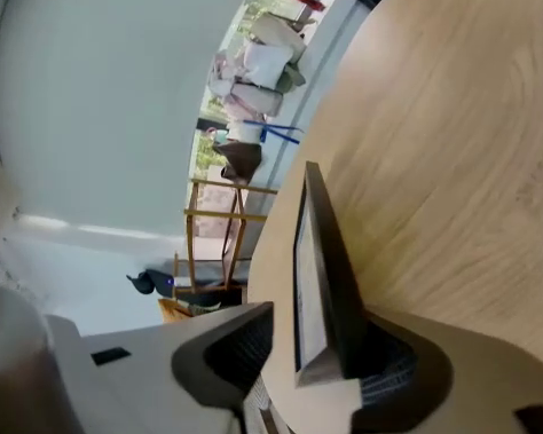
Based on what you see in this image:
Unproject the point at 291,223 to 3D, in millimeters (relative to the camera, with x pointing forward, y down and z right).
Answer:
(324, 13, 37)

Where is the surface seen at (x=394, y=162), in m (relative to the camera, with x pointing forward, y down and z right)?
(0.138, -0.056, 0.118)

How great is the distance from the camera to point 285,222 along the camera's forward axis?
34.8 centimetres

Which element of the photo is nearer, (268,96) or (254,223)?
(268,96)

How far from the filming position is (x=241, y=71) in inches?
26.04

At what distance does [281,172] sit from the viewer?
0.993 metres

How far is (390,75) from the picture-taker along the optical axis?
145mm

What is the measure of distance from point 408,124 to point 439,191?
7.8 centimetres

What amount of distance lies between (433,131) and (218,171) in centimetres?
125.5

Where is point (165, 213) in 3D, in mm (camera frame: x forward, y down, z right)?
(1256, -29, -797)

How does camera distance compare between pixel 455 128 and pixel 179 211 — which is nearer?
pixel 455 128

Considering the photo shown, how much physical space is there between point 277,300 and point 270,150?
2.501 feet

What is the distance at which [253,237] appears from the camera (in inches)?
50.39

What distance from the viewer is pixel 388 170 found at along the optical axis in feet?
0.474

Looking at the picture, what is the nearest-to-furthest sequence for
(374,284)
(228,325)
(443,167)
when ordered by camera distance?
(228,325) → (443,167) → (374,284)

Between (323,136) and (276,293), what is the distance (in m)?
0.319

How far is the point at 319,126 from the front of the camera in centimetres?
28.1

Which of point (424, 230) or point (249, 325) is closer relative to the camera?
point (249, 325)

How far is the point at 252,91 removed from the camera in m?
0.685

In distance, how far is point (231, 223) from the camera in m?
1.140

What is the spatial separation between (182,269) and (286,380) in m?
1.060

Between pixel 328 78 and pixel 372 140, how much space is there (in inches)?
31.19

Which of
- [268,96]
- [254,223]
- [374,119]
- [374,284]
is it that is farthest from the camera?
[254,223]
